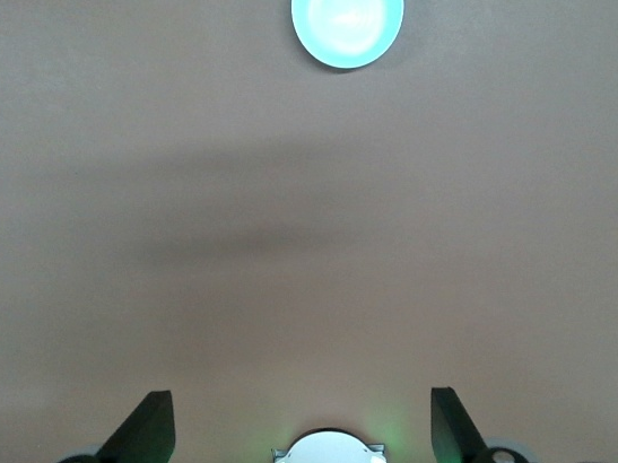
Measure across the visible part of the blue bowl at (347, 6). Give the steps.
True span: about 12.3 cm
Opposite edges: (293, 16), (402, 16)
Span in the image = 402 - 293 = 109 px
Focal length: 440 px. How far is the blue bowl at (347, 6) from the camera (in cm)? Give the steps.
Depth = focal length * true span / span in the image = 440 * 12.3 / 109 = 49.7 cm
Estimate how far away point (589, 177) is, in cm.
56.0
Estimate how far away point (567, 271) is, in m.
0.605
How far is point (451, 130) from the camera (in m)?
0.544
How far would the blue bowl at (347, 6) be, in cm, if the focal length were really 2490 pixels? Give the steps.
Depth = focal length * true span / span in the image = 2490 * 12.3 / 109 = 281.0 cm
